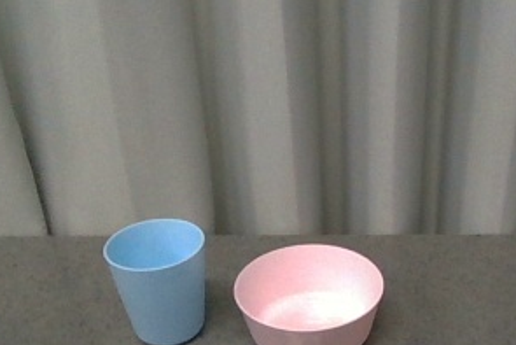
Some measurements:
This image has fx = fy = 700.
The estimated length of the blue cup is 10.3 cm.
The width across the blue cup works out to 6.6 cm.
